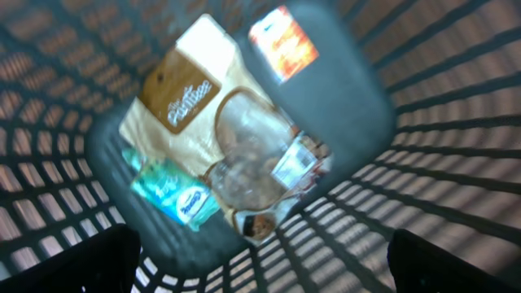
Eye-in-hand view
Turning the image 90 degrees clockwise, in which half would the green packet located at (176, 192) land, bottom or top?
Answer:
top
Does a rightward nudge carry the green packet located at (176, 192) toward the centre or away from the centre of the image?
Answer:
toward the centre
